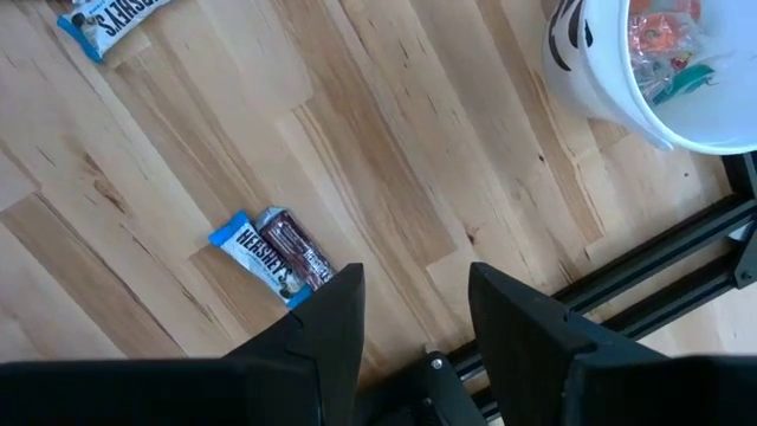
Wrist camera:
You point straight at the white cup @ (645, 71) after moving 0.159 m to the right and 0.055 m up.
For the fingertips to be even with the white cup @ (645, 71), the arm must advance 0.171 m.
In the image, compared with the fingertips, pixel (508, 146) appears higher.
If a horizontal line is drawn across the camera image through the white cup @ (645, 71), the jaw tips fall below it.
